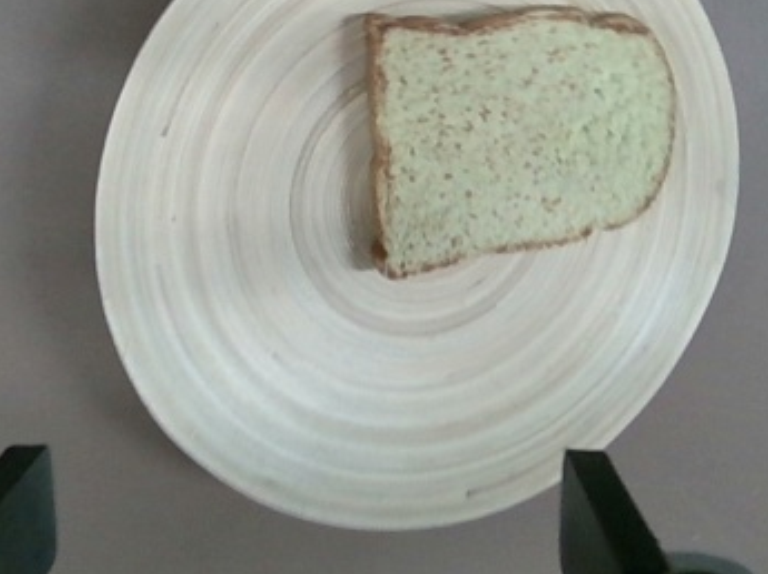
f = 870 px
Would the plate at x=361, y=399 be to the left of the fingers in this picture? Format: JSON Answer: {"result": false}
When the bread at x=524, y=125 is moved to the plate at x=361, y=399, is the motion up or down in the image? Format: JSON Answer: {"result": "down"}
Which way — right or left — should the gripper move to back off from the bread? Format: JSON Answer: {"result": "left"}
